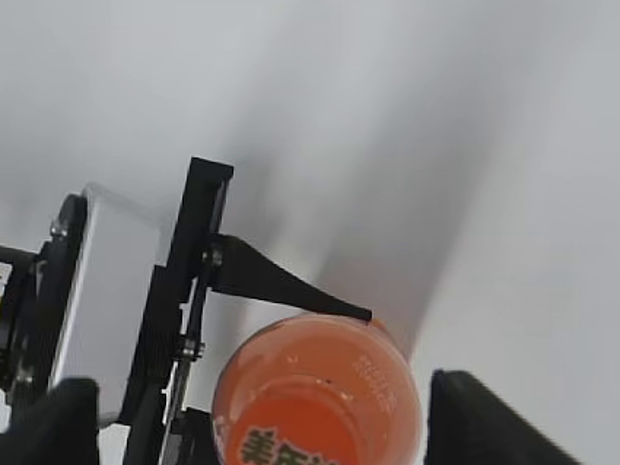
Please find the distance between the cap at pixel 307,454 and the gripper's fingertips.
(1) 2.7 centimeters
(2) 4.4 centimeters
1
